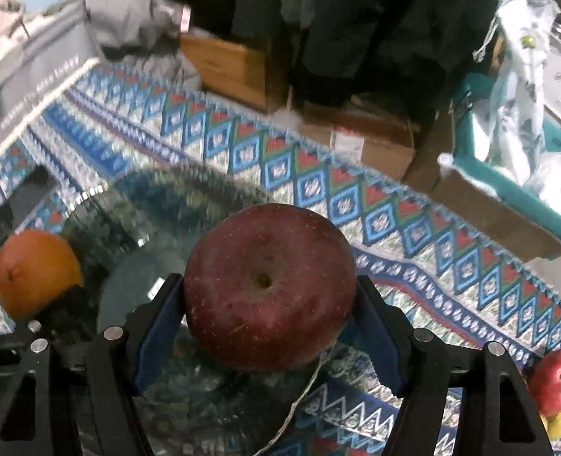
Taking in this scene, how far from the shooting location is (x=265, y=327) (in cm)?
8.6

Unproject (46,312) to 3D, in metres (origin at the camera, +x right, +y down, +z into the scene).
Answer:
(-0.120, 0.047, 0.100)

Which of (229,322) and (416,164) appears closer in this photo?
(229,322)

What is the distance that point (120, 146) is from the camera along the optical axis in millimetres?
282

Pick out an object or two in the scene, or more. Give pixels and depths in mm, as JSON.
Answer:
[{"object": "patterned counter", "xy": [414, 249], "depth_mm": 205}, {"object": "dark red apple", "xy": [270, 286], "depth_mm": 91}]

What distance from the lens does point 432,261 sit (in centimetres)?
19.9

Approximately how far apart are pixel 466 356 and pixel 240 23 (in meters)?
0.592

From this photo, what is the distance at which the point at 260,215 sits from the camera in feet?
0.347

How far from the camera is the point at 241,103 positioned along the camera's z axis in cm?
78.0

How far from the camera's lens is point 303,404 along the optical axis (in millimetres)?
159

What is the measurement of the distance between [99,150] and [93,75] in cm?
18.2

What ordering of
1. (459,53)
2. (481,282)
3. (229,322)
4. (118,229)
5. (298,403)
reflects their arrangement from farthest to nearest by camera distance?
(459,53), (118,229), (481,282), (298,403), (229,322)

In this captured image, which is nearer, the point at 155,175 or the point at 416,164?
the point at 155,175

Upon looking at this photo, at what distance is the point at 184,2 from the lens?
62.2 cm

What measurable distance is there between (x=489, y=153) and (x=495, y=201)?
91mm

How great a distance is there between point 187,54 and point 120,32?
0.264 meters

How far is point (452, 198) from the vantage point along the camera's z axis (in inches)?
15.32

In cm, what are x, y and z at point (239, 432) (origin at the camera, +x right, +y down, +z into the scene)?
(-2.7, 15.0, 16.0)
